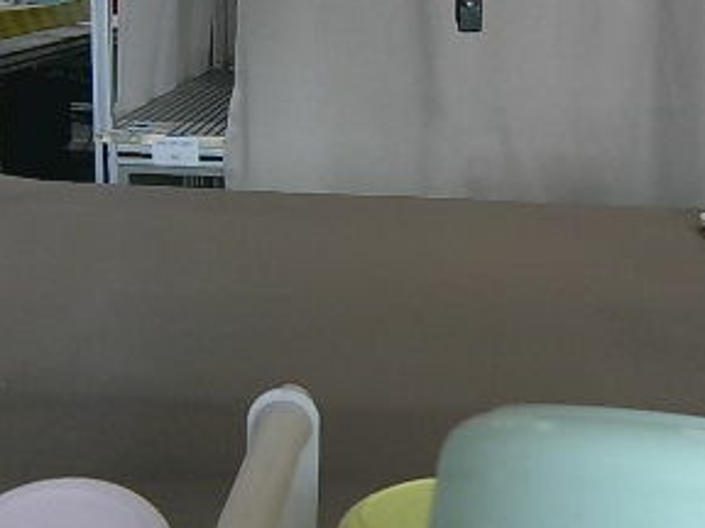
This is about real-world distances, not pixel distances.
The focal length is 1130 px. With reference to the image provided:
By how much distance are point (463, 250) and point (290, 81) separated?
3.001 ft

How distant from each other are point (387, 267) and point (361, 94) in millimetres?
945

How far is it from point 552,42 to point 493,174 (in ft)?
0.843

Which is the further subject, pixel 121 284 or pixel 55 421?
pixel 121 284

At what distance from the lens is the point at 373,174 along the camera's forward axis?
204.0 centimetres

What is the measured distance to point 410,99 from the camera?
6.591 feet

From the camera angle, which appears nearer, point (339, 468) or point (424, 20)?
point (339, 468)

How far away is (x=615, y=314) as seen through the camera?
3.250 feet

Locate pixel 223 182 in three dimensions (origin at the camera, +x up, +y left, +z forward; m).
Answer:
(0.151, 0.232, 2.122)

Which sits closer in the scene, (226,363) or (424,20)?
(226,363)

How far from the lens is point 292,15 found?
200.7 cm

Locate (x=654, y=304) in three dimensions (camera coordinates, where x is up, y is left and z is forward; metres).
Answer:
(-0.038, -0.277, 1.017)

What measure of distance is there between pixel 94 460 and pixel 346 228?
616 millimetres

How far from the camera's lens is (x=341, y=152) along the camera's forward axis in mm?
2036

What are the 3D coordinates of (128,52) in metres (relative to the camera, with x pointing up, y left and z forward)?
(0.409, 0.427, 2.254)

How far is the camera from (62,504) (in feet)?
0.988

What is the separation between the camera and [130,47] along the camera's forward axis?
2.265m

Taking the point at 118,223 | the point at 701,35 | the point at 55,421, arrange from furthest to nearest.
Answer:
1. the point at 701,35
2. the point at 118,223
3. the point at 55,421

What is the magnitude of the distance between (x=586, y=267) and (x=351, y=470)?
20.60 inches

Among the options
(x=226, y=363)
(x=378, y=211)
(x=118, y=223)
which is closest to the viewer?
(x=226, y=363)

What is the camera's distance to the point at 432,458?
699 mm

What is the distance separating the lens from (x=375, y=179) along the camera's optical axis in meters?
2.041

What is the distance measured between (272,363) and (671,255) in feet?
1.749
